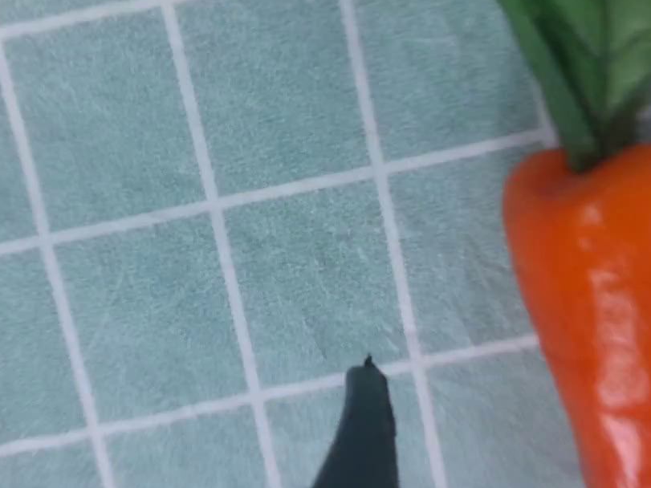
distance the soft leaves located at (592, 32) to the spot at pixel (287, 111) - 6.7 cm
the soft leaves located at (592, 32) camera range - 14.1 cm
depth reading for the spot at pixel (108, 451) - 17.8 cm
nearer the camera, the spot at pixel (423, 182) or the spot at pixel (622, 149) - the spot at pixel (622, 149)
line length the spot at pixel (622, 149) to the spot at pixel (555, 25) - 2.8 cm
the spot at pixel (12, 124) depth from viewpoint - 16.8 cm
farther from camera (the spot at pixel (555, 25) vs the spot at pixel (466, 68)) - the spot at pixel (466, 68)
